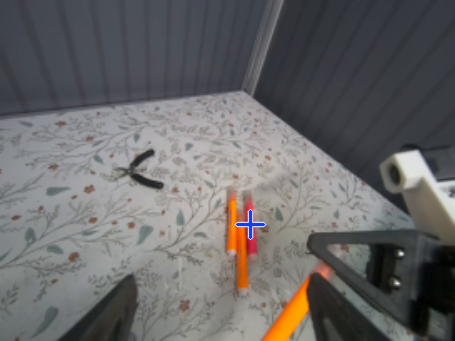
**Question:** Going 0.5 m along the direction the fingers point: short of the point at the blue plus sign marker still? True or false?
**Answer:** False

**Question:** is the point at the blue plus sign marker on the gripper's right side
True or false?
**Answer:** True

